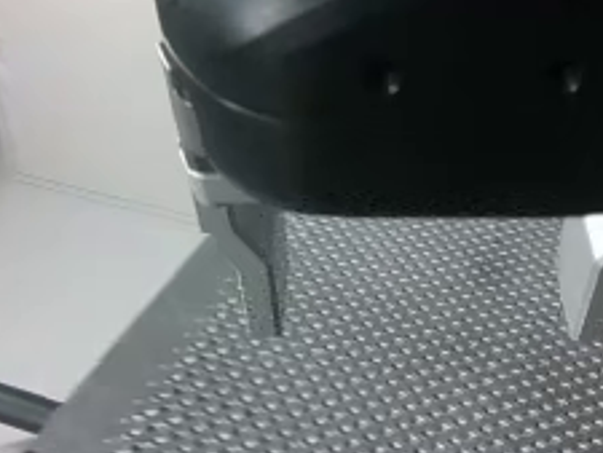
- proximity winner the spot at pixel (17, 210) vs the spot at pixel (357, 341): the spot at pixel (357, 341)
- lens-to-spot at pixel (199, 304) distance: 71 cm
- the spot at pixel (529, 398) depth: 63 cm
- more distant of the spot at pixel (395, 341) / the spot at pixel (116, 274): the spot at pixel (116, 274)
